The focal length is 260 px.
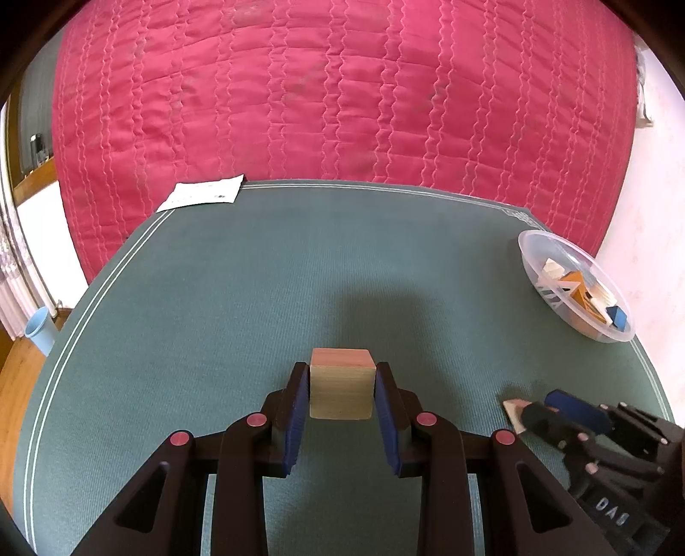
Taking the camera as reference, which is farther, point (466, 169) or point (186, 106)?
point (466, 169)

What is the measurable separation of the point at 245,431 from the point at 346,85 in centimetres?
50.0

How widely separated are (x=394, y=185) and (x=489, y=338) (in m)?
0.37

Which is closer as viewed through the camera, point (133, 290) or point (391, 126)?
point (133, 290)

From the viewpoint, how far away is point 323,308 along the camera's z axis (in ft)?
0.72

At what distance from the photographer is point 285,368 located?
0.17m

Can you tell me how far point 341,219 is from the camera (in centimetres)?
34.0

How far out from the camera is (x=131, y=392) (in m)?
0.14

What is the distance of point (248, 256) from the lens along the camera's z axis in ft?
0.88

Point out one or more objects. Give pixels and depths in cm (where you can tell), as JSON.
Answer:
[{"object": "green mat", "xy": [299, 265], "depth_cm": 26.0}, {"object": "pink quilt", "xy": [342, 86], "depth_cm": 34.8}, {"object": "blue cup", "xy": [41, 329]}, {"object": "white paper", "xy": [201, 195], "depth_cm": 37.8}, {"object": "bowl", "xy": [524, 243], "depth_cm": 28.1}, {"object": "plain wooden cube", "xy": [341, 387], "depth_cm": 11.3}]

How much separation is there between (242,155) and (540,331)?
53.0 centimetres

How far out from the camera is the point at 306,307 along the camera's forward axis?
21.9 centimetres

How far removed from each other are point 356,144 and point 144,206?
0.46m

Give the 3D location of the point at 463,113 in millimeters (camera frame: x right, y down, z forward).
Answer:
(232, -364, 382)

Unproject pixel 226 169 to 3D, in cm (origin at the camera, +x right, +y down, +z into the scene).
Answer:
(-22.2, -24.7, 42.1)

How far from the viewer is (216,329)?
19.3 centimetres

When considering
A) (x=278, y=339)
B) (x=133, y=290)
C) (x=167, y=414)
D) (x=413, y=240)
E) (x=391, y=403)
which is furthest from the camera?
(x=413, y=240)

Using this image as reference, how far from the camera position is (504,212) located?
1.489 feet
